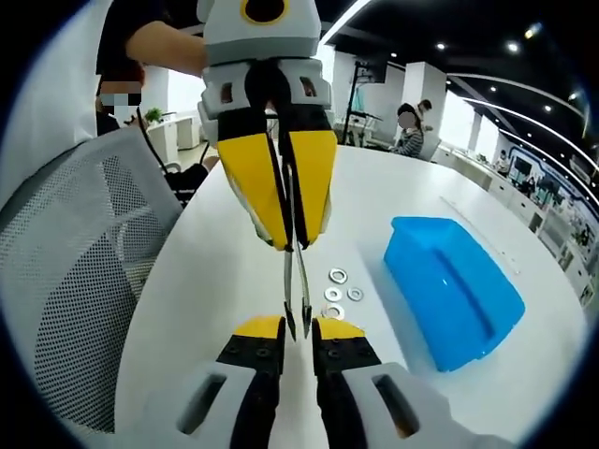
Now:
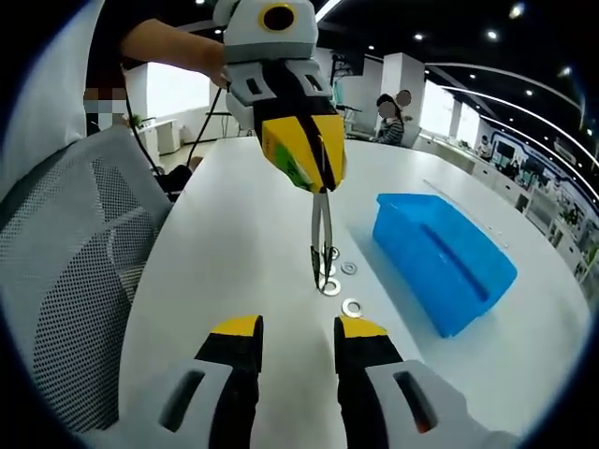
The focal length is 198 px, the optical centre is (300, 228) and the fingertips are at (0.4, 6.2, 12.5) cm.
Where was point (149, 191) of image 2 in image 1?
[158, 191]
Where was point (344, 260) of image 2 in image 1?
[352, 285]
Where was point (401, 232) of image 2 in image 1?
[413, 258]
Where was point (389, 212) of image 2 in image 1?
[403, 237]
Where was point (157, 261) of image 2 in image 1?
[163, 265]
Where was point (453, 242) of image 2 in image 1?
[464, 270]
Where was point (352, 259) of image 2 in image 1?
[360, 285]
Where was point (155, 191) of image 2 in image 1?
[166, 192]
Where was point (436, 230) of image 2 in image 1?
[449, 256]
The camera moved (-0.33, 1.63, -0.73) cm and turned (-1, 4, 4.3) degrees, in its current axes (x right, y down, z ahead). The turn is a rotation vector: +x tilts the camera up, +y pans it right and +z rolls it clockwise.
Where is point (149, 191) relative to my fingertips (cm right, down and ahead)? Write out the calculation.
Match in image 1: (158, 191)
Lens distortion: too large to triangulate
Depth ≈ 22.0 cm
Right of the camera ≈ -21.8 cm
Down from the camera ≈ -5.3 cm
Offset = (right, down, depth) - fingertips = (-21.8, -5.3, 22.0) - (0.4, 6.2, 12.5) = (-22.2, -11.5, 9.5) cm
Between the fingers? no
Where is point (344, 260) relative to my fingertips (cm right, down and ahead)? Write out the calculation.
Match in image 1: (352, 285)
Lens distortion: too large to triangulate
Depth ≈ 19.4 cm
Right of the camera = (x - centre x) × depth / focal length = (344 - 300) × 19.4 / 198 = 4.3 cm
Down from the camera = (y - centre y) × depth / focal length = (260 - 228) × 19.4 / 198 = 3.1 cm
Offset = (right, down, depth) - fingertips = (4.3, 3.1, 19.4) - (0.4, 6.2, 12.5) = (3.9, -3.1, 6.9) cm
Between the fingers? no
